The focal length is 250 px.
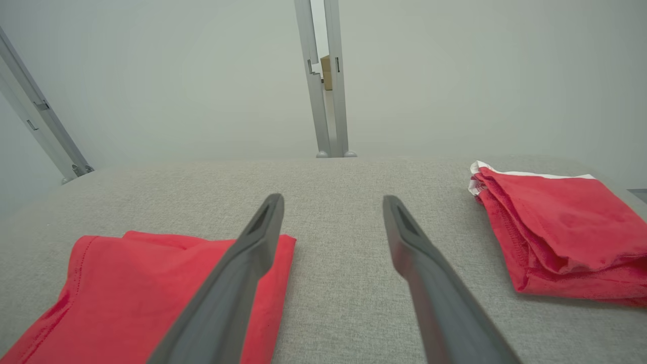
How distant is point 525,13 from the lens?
1.686ft

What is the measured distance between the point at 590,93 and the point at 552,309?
0.686 m

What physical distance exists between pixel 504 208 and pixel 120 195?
56.4 cm

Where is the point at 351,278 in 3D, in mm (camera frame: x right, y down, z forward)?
(28, 93, 235)

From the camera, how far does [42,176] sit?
2.645 feet

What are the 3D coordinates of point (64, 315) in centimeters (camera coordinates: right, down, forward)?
(-23.4, 12.3, 21.1)

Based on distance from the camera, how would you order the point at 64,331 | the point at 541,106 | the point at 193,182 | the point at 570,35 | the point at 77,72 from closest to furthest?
the point at 64,331 < the point at 193,182 < the point at 570,35 < the point at 541,106 < the point at 77,72

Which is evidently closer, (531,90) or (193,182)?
(193,182)

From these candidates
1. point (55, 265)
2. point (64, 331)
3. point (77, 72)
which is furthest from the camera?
point (77, 72)

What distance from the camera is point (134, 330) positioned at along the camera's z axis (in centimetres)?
19.3

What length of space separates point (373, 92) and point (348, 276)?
543mm

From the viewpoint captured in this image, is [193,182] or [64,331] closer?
[64,331]

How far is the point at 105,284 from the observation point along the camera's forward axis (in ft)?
0.722

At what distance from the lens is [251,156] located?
83.8 cm

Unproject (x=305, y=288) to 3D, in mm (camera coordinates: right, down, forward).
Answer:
(-16, 101, 232)

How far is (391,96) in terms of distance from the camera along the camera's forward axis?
654mm

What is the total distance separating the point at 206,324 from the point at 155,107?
37.07 inches

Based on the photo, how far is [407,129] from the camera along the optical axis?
2.284ft

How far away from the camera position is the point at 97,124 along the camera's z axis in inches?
34.36

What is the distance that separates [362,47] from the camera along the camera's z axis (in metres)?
0.606

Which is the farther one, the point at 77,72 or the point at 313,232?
the point at 77,72

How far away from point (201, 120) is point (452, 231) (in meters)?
0.787

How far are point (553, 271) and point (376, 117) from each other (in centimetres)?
56.8
